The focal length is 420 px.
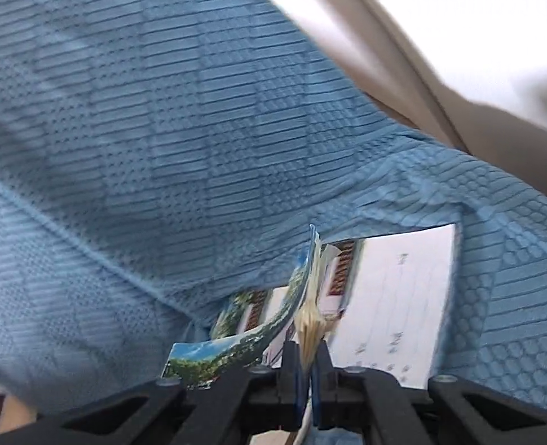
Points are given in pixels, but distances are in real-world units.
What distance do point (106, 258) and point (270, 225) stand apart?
0.20 meters

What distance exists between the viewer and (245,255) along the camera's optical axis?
480 mm

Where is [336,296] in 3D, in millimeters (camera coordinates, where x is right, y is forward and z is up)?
(58, 379, -67)

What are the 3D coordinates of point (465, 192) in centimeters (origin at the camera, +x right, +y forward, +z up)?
(16.4, 33.4, 2.8)

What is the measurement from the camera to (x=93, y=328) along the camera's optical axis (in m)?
0.52

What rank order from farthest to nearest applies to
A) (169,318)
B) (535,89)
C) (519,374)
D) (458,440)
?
(169,318) → (535,89) → (519,374) → (458,440)

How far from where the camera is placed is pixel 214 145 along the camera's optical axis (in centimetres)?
44.7

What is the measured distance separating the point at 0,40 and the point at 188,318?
40.8 centimetres

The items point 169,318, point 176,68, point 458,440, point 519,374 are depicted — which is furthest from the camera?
point 169,318

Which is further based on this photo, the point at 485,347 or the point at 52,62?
the point at 52,62

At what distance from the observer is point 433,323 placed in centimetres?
29.0

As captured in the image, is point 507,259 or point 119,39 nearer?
point 507,259

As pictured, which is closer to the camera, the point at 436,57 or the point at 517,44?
the point at 517,44

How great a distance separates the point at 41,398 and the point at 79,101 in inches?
18.64

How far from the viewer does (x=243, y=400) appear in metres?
0.08

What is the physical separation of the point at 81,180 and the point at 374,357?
0.34 meters

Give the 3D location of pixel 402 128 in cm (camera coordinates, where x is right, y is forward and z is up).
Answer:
(14.5, 45.4, 10.9)

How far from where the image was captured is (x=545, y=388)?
0.679 ft

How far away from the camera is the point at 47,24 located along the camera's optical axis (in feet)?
1.15

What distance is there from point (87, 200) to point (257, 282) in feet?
0.71

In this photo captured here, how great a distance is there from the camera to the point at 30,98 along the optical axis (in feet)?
1.23

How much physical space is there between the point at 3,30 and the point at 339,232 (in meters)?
0.42

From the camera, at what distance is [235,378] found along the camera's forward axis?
9.2 cm
